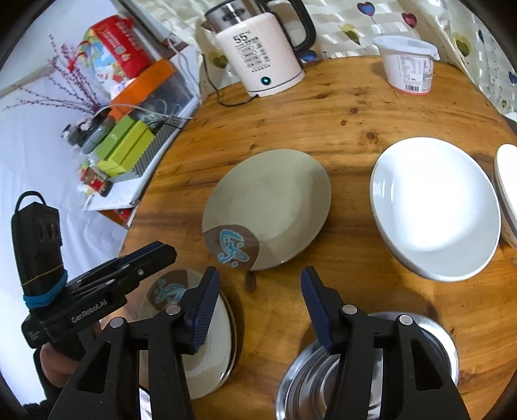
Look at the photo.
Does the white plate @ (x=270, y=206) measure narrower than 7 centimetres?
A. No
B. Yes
A
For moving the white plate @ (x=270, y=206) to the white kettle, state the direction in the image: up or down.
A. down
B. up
B
